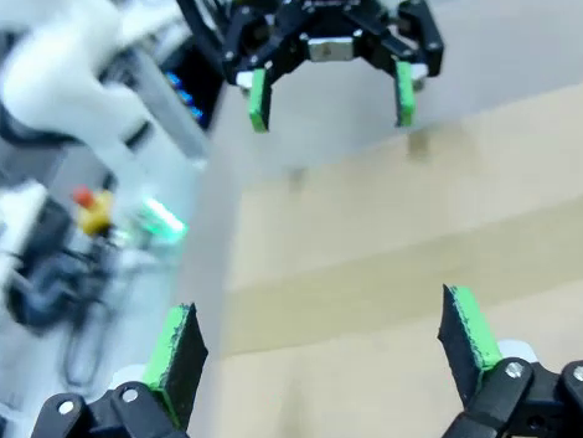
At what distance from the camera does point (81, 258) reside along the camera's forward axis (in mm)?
794

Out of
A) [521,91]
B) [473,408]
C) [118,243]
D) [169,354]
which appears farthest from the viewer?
[118,243]

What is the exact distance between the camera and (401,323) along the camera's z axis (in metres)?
0.22

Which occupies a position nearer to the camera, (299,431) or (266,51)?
(299,431)

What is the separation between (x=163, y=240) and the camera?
2.384ft

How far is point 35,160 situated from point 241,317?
10.588 ft

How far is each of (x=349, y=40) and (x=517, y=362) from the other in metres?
0.25

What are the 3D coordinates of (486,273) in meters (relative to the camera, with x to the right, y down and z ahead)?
(0.101, 0.029, 0.218)

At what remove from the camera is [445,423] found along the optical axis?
7.09 inches

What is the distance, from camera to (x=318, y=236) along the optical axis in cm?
28.6

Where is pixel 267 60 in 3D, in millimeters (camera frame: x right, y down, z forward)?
(-16, -106, 288)

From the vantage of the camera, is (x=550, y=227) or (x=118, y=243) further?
(x=118, y=243)

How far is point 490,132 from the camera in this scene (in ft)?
0.91

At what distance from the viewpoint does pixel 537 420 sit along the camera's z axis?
88mm

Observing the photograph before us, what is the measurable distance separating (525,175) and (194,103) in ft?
6.69

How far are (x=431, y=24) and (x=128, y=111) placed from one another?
46.8cm

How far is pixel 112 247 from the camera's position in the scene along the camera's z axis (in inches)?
30.48

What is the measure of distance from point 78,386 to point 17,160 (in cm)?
279.8

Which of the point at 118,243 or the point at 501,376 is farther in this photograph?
the point at 118,243

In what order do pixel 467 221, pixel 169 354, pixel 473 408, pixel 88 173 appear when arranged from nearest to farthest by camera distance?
pixel 473 408 → pixel 169 354 → pixel 467 221 → pixel 88 173

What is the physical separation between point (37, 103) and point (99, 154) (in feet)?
0.46

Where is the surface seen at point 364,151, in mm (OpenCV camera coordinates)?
(52, -48, 319)

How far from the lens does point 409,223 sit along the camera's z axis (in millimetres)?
261
